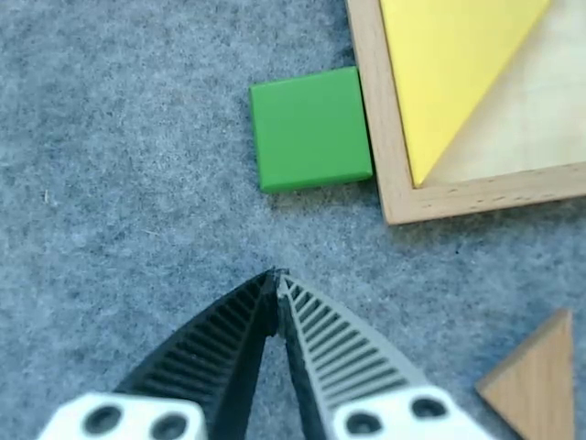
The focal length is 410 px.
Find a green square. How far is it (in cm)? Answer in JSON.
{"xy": [310, 128], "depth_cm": 12.3}
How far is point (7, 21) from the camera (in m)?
0.15
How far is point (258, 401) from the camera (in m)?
0.13
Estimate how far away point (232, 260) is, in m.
0.13
